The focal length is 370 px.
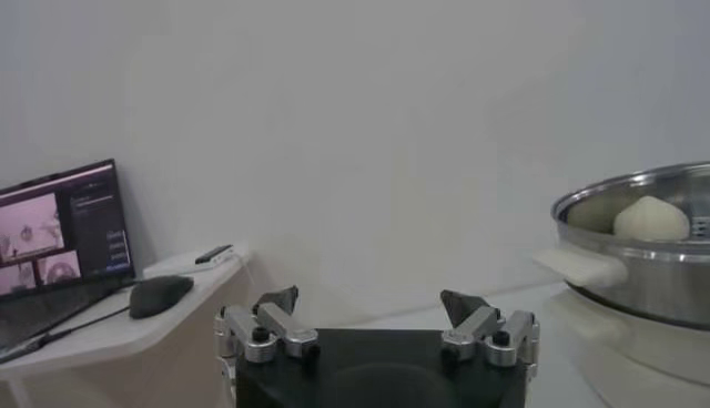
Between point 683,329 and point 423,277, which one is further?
point 423,277

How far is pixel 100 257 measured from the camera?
76.1 cm

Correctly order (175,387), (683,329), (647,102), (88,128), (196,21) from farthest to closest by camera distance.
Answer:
1. (175,387)
2. (88,128)
3. (196,21)
4. (647,102)
5. (683,329)

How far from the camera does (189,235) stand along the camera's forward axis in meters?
0.776

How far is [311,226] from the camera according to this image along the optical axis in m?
0.738

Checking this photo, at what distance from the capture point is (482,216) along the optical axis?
2.278ft

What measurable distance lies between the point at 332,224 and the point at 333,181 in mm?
87

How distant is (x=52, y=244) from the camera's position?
778mm

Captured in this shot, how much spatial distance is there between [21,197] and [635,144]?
1239 mm

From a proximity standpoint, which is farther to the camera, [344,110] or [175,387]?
[175,387]

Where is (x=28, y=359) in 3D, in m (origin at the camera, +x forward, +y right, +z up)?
(0.463, -0.420, -0.197)

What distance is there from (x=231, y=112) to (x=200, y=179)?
153 mm

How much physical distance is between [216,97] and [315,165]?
239 millimetres

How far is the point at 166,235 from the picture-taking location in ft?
2.567

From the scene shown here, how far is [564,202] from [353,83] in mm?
413

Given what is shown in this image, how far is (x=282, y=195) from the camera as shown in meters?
0.735

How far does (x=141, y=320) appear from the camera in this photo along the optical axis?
492mm

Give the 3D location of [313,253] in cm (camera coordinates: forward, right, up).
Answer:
(74.7, -8.9, -9.8)

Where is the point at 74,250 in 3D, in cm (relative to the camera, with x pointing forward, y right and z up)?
(77.0, -60.1, -9.5)

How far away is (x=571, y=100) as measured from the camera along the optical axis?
641 millimetres

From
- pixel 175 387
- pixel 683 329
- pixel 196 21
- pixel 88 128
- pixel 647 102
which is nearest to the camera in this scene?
pixel 683 329

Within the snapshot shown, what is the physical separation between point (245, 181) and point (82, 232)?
0.374 metres
